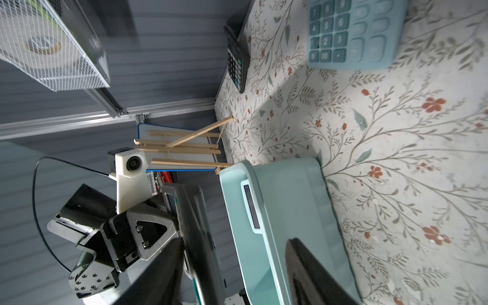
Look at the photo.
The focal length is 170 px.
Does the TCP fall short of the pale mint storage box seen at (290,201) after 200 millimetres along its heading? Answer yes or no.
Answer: No.
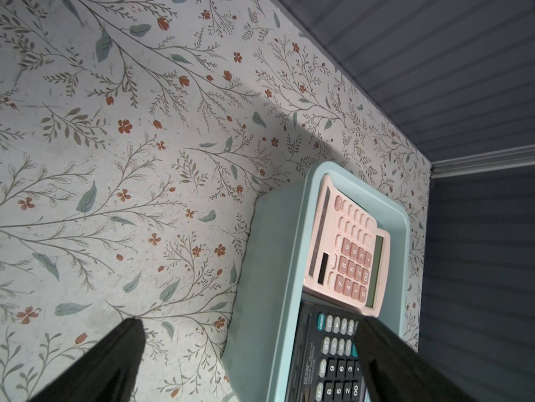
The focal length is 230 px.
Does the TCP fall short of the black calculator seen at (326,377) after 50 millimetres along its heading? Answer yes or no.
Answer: Yes.
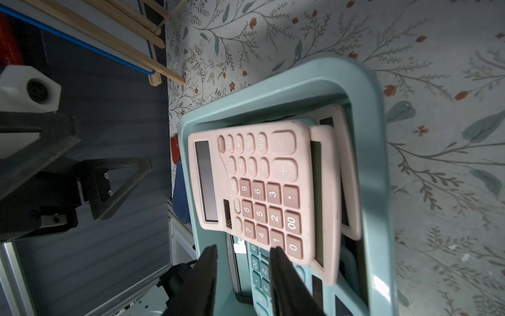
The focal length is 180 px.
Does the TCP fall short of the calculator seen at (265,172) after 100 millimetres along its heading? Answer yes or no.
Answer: No.
